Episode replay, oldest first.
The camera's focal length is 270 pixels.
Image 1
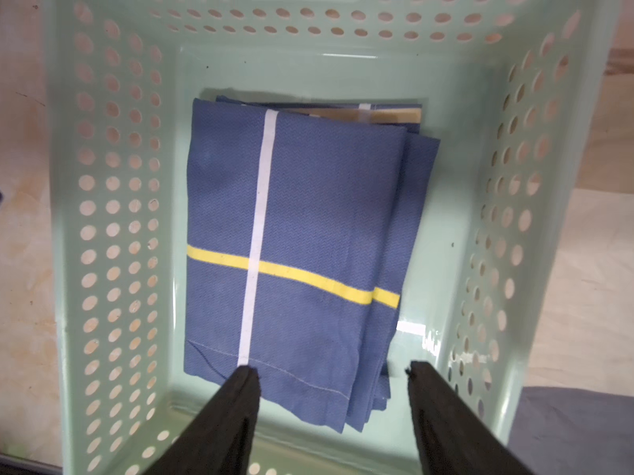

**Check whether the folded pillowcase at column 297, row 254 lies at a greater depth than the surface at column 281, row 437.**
no

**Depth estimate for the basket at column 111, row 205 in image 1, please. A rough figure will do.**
Approximately 0.18 m.

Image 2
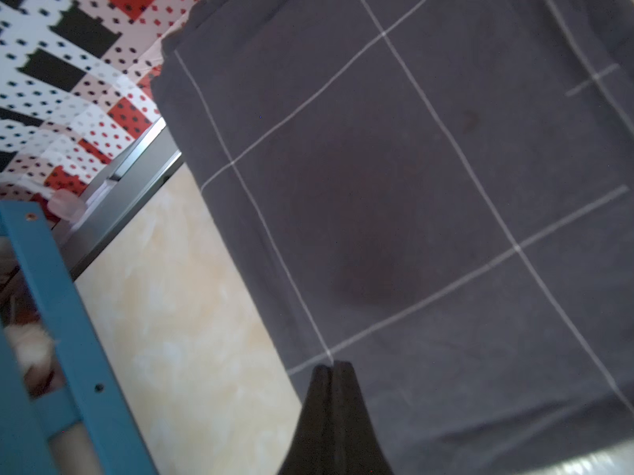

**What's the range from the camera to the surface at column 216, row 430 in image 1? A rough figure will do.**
The depth is 0.07 m.

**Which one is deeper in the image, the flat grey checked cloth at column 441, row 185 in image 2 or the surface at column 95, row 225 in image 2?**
The surface at column 95, row 225 in image 2 lies farther out.

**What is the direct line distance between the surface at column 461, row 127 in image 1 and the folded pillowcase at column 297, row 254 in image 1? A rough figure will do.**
Estimated: 0.13 m.

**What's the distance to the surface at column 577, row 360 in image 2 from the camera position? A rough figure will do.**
The depth is 0.09 m.

